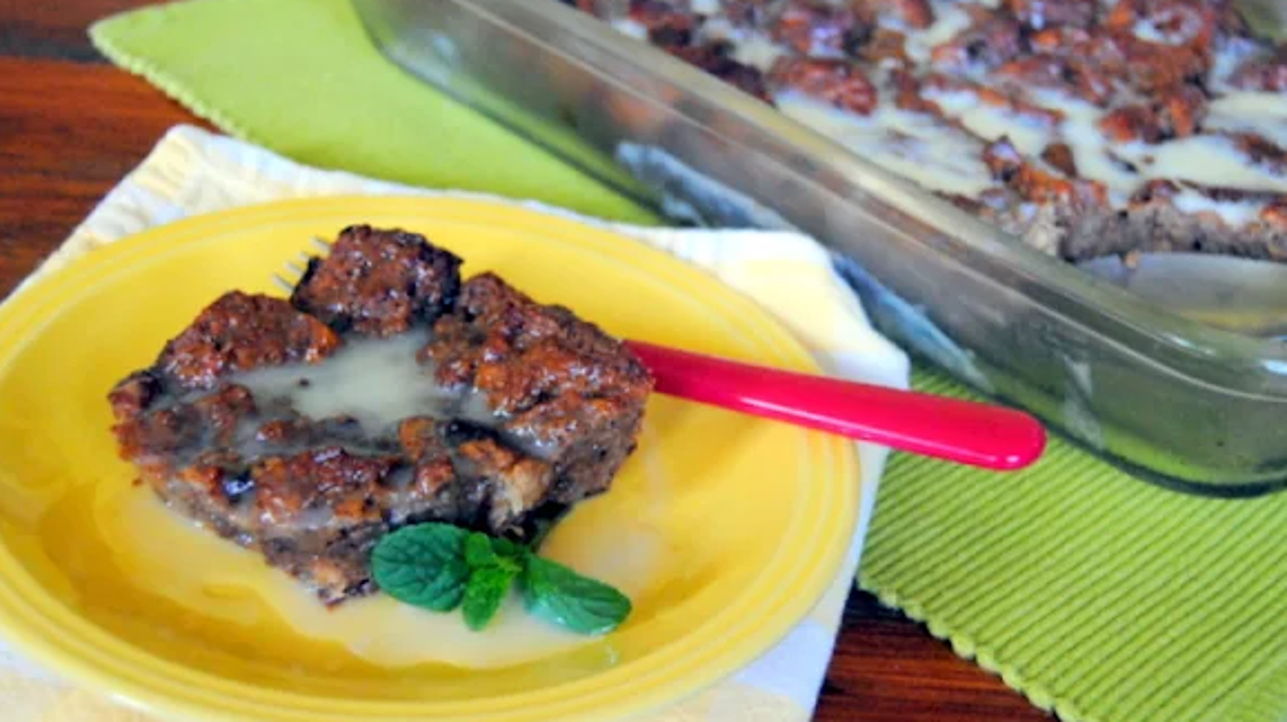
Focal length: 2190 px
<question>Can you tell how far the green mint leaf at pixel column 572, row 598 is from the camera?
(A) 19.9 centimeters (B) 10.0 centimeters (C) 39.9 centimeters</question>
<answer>C</answer>
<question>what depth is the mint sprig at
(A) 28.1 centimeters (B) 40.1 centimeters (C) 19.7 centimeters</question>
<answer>B</answer>
